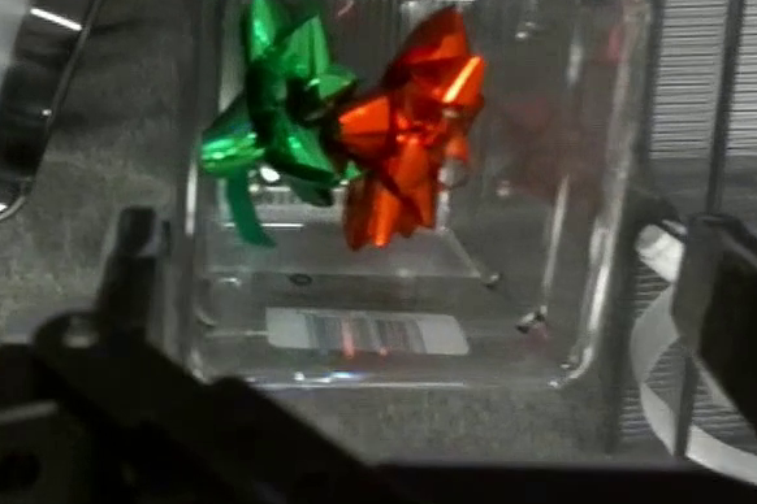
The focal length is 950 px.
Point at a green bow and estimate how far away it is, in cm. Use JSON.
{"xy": [269, 127], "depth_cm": 23.0}
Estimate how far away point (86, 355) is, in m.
0.11
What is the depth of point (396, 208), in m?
0.25
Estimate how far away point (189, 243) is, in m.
0.26
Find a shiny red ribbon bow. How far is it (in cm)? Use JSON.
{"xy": [402, 127], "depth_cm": 23.7}
